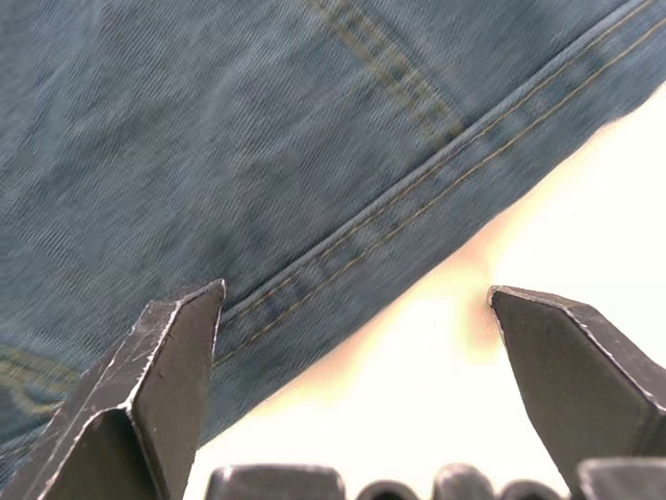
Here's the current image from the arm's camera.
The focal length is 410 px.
**Question:** For this image, determine the depth of pixel x=324, y=330. Tell me briefly.
**Answer:** Its depth is about 11.0cm.

**Question:** I'd like to know the distance between pixel x=631, y=152 and pixel x=420, y=227. Tell me briefly.
**Answer:** They're about 6.1cm apart.

**Question:** is the camera less than 4.9cm away from pixel x=420, y=227
(yes/no)
**Answer:** No.

**Question:** Based on this photo, what's the distance between pixel x=375, y=242 and pixel x=324, y=330? Tell me briefly.
**Answer:** Best guess: 2.7cm.

**Question:** Can you tell how far pixel x=324, y=149 is from the camera? Tell me briefly.
**Answer:** Approximately 11.0cm.

